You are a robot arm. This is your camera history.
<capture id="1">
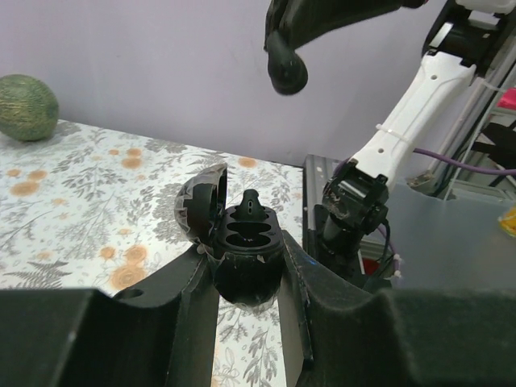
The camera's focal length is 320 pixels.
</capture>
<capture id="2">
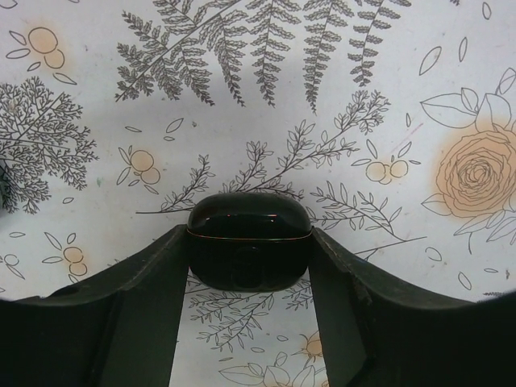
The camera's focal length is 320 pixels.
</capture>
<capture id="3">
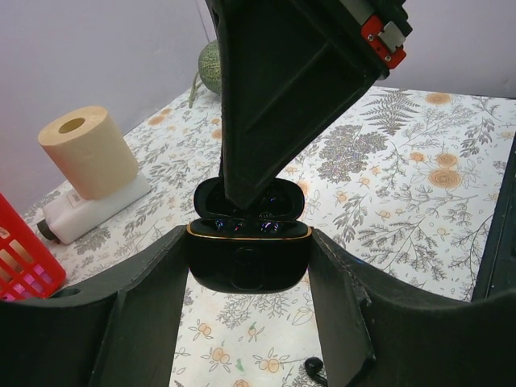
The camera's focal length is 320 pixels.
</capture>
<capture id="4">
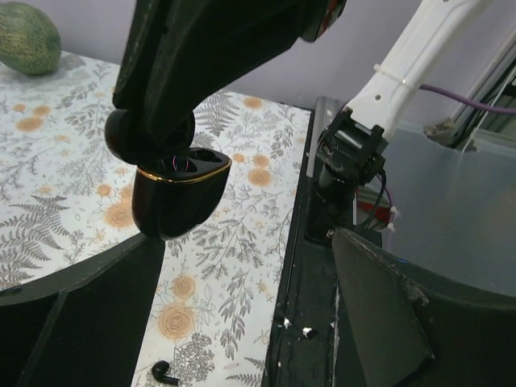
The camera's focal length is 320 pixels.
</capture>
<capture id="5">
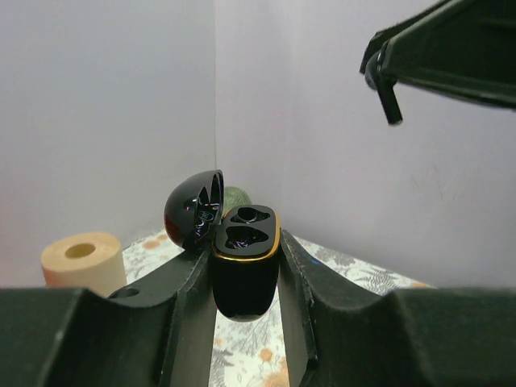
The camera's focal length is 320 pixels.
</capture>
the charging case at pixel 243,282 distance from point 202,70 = 814 millimetres
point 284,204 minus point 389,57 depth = 734 millimetres
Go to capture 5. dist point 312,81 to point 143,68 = 376 millimetres
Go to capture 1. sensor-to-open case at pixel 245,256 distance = 95 millimetres
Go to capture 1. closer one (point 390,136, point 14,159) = point 390,136
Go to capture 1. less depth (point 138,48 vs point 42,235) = point 42,235
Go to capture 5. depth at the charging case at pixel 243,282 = 109 millimetres
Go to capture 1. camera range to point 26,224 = 461 millimetres
